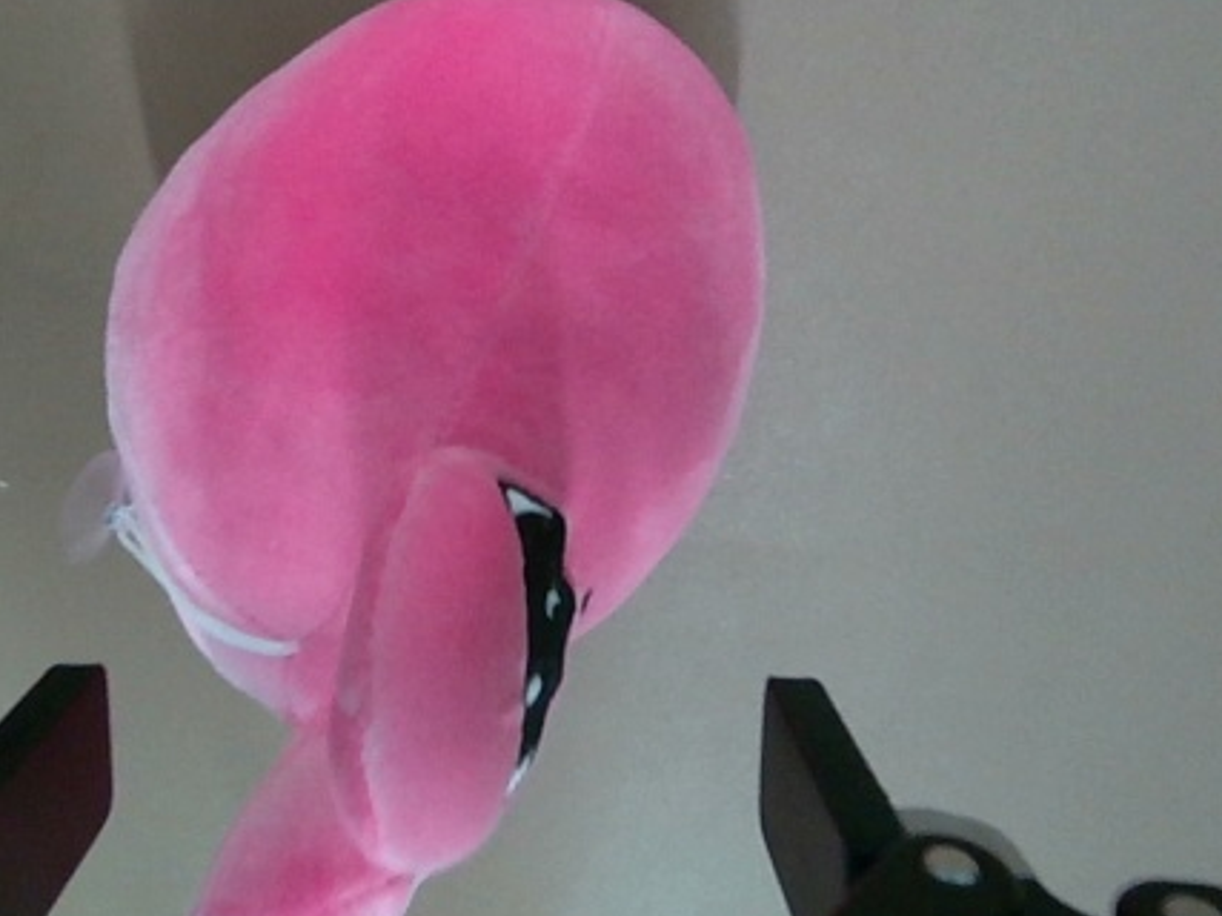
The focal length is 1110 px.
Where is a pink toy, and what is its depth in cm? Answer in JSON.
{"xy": [436, 296], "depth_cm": 19.1}
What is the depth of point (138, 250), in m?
0.231
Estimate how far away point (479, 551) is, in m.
0.159
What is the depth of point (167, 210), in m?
0.228
